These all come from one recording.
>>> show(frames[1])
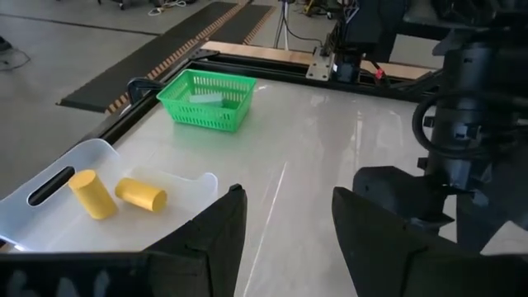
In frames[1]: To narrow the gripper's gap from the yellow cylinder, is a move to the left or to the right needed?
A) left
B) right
A) left

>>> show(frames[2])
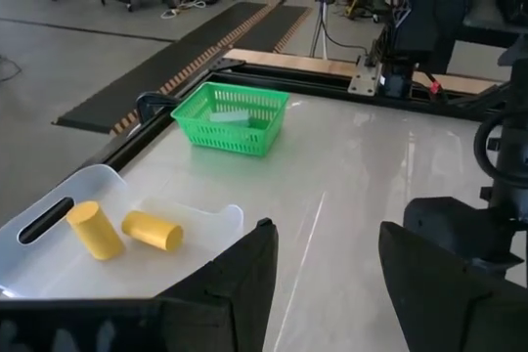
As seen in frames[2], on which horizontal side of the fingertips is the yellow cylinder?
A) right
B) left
B) left

